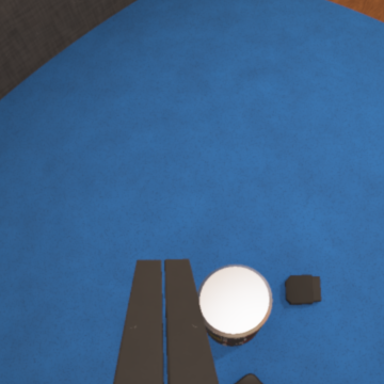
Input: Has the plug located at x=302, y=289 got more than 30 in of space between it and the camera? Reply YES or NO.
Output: NO
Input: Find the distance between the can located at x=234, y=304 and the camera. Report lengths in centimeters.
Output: 31 cm
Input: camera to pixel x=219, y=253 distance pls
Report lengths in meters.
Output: 0.45 m
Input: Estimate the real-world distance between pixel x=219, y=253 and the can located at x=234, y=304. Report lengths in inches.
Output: 6 in
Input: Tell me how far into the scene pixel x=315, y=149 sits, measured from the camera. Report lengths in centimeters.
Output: 52 cm
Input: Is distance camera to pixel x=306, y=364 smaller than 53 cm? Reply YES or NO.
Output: YES
